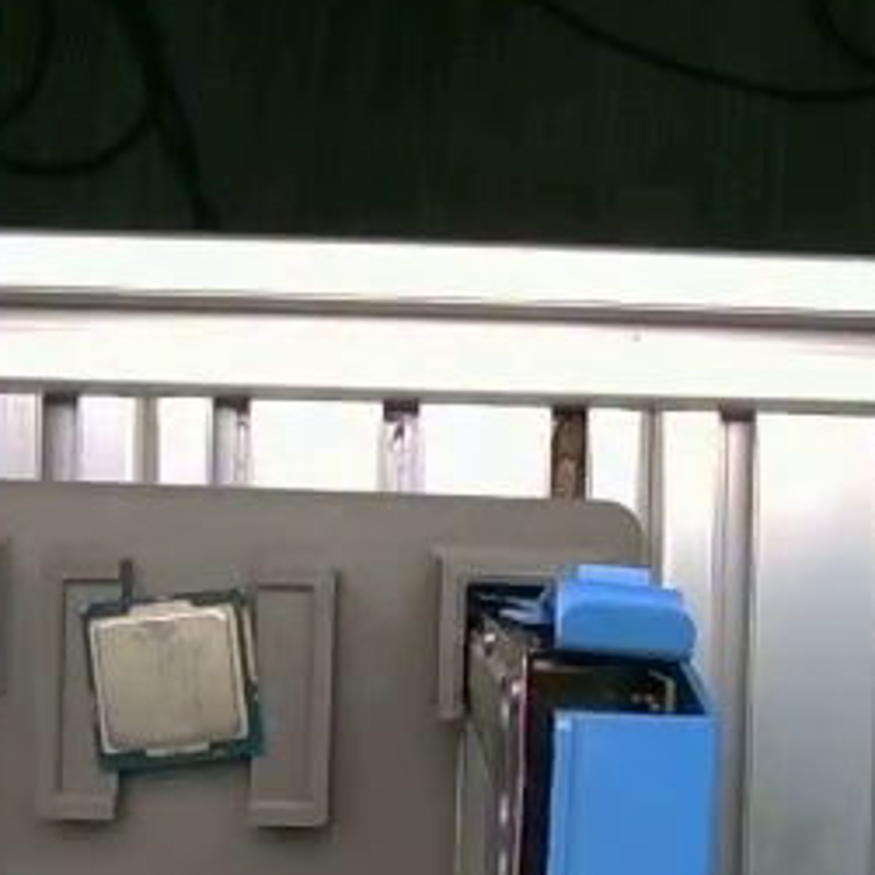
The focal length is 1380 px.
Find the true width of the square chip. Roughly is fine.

Something like 36mm.

